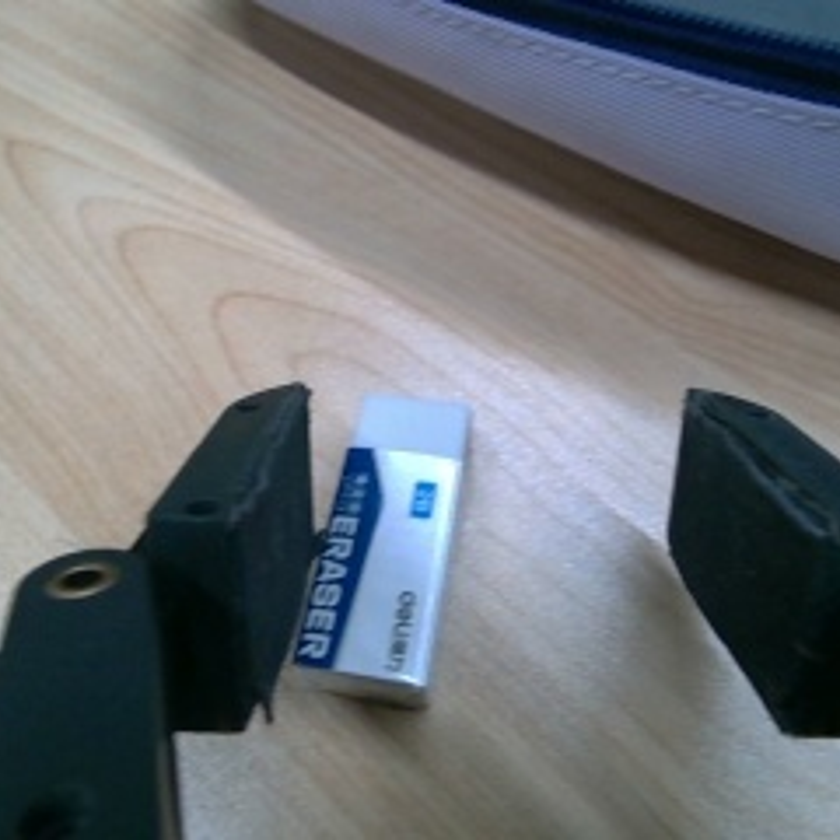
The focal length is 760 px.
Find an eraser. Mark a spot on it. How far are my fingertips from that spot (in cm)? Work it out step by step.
Where the fingertips would meet: pixel (492, 463), depth ≈ 11.2 cm
Eraser: pixel (369, 621), depth ≈ 9.8 cm
Forward = object depth − fingertip depth = 9.8 − 11.2 = -1.4 cm
Right of the fingertips ≈ -1.7 cm
Down from the fingertips ≈ 1.9 cm
Straight-line distance = √(forward² + right² + down²) = √((-1.4)² + (-1.7)² + 1.9²) = 2.9 cm
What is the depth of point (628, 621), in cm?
10.7
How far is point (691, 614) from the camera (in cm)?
10.7
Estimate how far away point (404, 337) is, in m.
0.137
